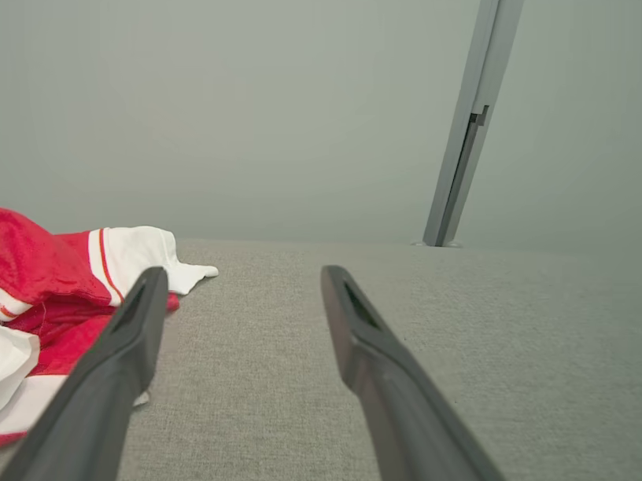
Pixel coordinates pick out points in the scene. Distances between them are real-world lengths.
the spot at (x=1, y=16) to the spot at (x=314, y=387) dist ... 0.727 m
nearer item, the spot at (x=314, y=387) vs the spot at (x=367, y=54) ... the spot at (x=314, y=387)
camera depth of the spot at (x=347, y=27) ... 0.626 m
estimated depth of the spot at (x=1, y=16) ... 0.525 m
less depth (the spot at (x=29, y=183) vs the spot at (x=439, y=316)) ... the spot at (x=439, y=316)
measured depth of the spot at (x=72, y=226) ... 0.685 m
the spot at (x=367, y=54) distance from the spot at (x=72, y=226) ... 0.622 m
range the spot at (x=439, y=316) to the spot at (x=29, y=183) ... 0.730 m
